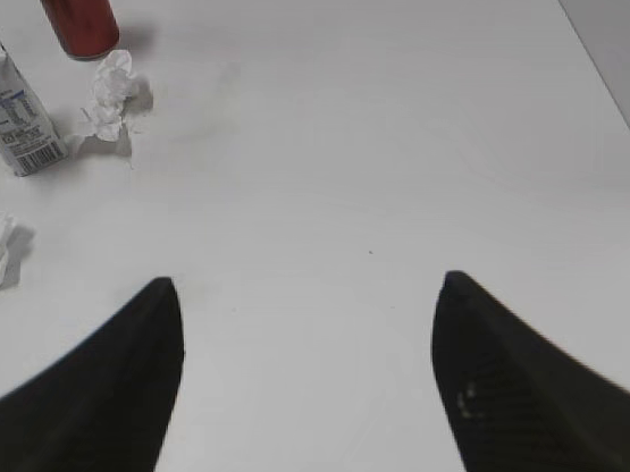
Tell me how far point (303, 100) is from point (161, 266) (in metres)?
0.20

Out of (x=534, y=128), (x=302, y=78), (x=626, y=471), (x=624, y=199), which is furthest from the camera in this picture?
(x=302, y=78)

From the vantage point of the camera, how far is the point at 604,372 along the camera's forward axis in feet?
1.14

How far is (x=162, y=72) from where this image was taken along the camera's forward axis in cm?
51.8

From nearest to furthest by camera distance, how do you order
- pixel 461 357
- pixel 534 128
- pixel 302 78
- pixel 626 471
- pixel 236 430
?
pixel 626 471 < pixel 461 357 < pixel 236 430 < pixel 534 128 < pixel 302 78

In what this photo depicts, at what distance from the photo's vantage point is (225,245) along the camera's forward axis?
0.41 m

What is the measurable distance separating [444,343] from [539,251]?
31.3cm

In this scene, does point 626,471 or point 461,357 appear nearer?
point 626,471

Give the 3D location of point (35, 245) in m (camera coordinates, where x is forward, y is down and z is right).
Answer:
(0.413, 0.007, -0.205)

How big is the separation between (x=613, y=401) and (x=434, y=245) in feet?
1.08

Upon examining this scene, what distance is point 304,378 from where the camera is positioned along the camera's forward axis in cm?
35.2

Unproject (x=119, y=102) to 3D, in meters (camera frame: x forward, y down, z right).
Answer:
(0.475, -0.115, -0.168)

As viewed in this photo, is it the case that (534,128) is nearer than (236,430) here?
No

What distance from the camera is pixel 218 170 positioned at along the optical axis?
44.8 cm

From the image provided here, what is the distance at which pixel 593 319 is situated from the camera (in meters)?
0.37

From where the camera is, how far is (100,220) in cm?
42.4

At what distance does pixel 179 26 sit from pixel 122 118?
14.4 cm

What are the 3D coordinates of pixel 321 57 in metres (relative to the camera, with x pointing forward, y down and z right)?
(0.524, -0.171, 0.007)

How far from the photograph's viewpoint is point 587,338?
360 millimetres

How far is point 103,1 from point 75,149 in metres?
0.15

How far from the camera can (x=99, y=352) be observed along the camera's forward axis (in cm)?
8.8

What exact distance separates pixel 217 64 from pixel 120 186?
6.29 inches

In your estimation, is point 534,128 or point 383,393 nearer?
point 383,393
